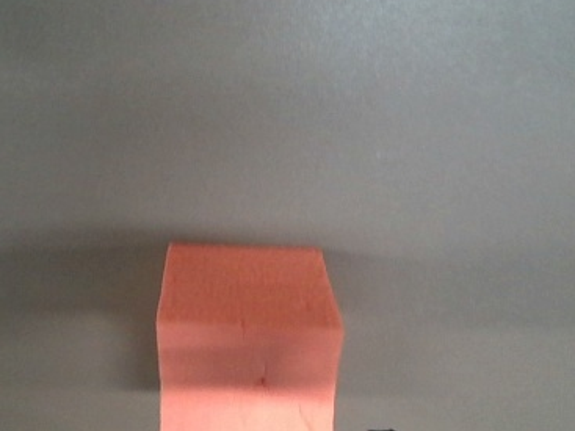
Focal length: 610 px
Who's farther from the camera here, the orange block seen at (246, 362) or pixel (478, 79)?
pixel (478, 79)
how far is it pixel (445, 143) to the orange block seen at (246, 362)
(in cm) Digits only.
11
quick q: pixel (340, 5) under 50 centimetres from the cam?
Yes.
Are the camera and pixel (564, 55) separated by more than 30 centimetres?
No.
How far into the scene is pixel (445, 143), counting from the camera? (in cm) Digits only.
23
